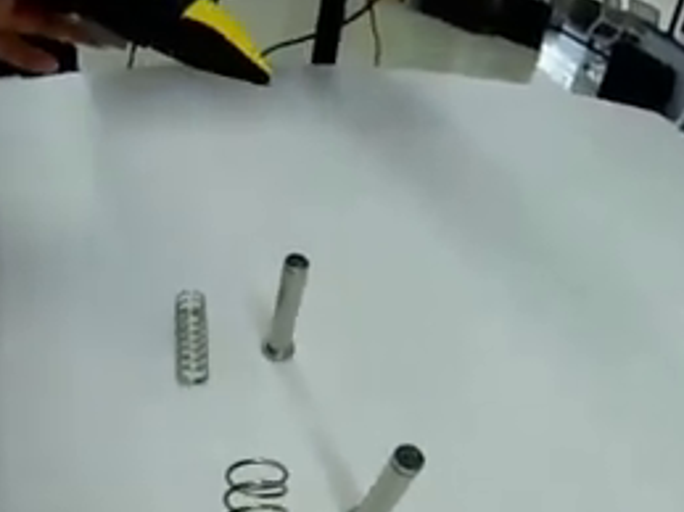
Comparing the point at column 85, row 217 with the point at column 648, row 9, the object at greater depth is the point at column 648, row 9.
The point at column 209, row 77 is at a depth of 556 millimetres.
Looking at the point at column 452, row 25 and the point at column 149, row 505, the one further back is the point at column 452, row 25.
